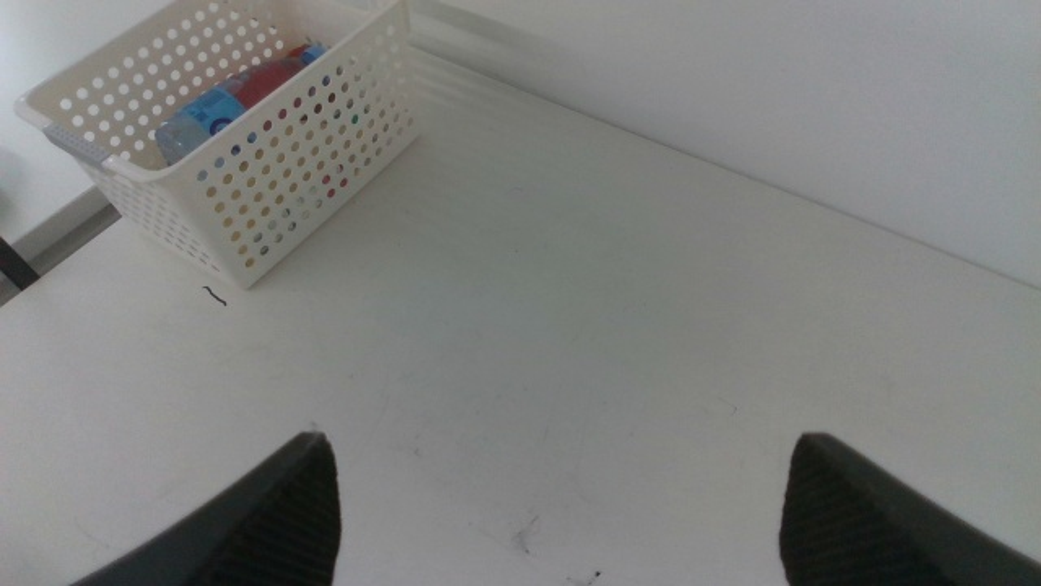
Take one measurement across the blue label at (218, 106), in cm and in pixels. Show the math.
Actual span: about 3.7 cm
Edge pixels: (198, 121), (232, 96)
Apparent span = sqrt((232 - 198)^2 + (121 - 96)^2) = 42 px
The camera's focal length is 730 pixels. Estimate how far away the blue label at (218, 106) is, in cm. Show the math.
Distance from the camera = focal length * actual span / apparent span = 730 * 3.7 / 42 = 64.3 cm
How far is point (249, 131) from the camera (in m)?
0.53
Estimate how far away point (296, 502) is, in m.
0.10
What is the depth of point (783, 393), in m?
0.51
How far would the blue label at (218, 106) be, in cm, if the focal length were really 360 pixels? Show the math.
Distance from the camera = focal length * actual span / apparent span = 360 * 3.7 / 42 = 31.7 cm
